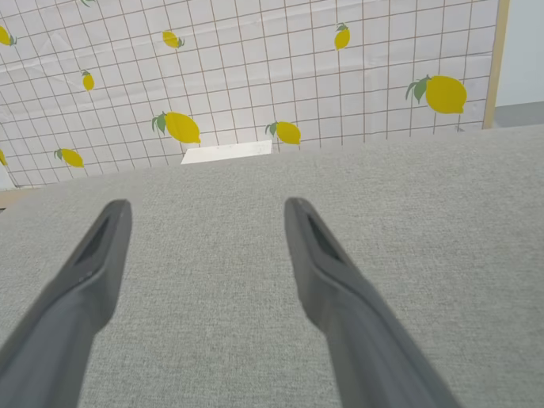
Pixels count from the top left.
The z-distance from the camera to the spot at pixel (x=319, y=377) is 21 cm.
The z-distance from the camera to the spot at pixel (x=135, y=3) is 79 cm.
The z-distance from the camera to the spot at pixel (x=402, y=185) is 35 cm.
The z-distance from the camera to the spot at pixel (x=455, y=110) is 93 cm.
